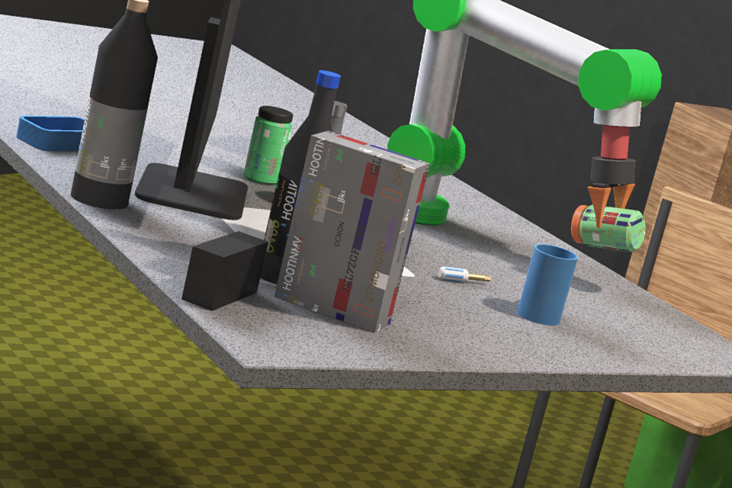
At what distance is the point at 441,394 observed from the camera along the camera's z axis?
492.2 cm

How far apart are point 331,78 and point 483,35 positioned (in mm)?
533

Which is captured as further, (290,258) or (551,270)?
(551,270)

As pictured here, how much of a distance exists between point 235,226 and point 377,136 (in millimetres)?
924

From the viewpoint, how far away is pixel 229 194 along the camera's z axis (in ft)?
9.03

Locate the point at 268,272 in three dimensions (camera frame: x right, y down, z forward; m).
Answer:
(-0.136, 0.040, 2.394)

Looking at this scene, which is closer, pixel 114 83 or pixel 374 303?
pixel 374 303

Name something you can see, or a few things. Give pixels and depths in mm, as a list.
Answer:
- monitor (205, 186): 2767 mm
- block (224, 270): 2216 mm

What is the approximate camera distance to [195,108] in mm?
2680

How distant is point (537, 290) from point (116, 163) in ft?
2.13

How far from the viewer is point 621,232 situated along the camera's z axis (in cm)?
267.7

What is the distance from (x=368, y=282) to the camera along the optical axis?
7.477 feet

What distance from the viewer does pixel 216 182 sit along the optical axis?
9.207 feet

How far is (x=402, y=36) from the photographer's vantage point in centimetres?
633.0

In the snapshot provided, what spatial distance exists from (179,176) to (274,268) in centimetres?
38.9

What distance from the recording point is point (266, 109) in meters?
2.89

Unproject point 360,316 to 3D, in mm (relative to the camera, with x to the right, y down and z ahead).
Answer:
(-8, 97, 2292)

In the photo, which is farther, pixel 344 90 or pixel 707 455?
pixel 344 90
